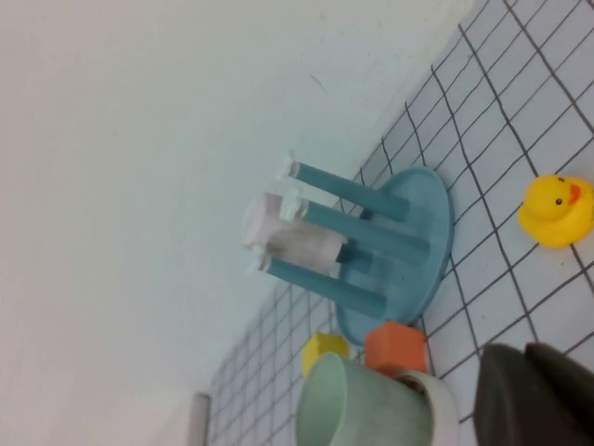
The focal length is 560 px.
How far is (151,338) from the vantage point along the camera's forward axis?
0.781 m

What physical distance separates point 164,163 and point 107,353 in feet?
1.078

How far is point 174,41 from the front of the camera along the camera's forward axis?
1.730 ft

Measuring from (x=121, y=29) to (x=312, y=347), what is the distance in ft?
1.110

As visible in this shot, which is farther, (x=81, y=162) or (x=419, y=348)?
(x=81, y=162)

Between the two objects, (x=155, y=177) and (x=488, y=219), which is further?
(x=155, y=177)

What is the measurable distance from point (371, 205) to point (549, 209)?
7.26 inches

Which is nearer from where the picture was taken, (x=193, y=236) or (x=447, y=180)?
(x=447, y=180)

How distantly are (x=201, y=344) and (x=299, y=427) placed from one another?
0.426 meters

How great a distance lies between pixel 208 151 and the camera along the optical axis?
60.4 centimetres

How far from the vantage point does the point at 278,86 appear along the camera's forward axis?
0.566 meters

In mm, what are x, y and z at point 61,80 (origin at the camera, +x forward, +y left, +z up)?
(541, 218, 143)

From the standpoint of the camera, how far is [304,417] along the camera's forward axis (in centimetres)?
39.8

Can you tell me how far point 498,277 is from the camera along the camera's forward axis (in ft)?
1.253

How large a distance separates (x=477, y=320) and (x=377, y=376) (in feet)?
0.260

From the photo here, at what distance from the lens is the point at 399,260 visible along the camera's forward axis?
0.487 m

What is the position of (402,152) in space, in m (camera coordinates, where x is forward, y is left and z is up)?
(0.556, -0.112, 0.076)

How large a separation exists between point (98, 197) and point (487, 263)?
0.425m

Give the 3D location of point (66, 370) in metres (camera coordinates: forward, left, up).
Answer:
(0.806, 0.318, -0.201)

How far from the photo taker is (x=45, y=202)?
625 millimetres

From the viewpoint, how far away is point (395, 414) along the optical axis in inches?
14.27
